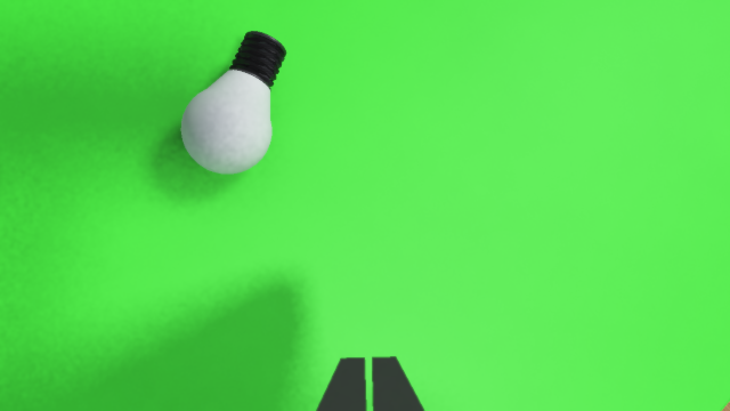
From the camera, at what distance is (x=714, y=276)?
0.172m

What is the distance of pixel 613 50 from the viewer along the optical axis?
0.180 m

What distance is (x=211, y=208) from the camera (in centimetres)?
15.0

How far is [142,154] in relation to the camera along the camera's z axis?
0.490ft

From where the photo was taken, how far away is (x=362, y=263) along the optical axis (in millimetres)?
154

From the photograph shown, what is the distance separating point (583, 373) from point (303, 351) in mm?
79

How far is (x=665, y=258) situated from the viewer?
0.171 m

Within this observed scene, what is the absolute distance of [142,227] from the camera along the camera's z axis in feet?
0.480

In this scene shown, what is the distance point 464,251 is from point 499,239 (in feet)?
0.036

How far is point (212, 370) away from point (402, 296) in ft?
0.172

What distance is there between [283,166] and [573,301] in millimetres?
91

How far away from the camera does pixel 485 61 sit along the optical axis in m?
0.172

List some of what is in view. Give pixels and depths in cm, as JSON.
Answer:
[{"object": "bulb", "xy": [235, 110], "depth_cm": 13.4}]

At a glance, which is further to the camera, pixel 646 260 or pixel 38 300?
pixel 646 260

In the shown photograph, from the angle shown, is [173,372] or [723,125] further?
[723,125]

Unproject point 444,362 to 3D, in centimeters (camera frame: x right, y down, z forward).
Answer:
(2.1, 4.2, 15.4)

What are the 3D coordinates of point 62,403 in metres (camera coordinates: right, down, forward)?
(-0.072, 0.047, 0.136)

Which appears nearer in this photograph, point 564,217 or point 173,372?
point 173,372
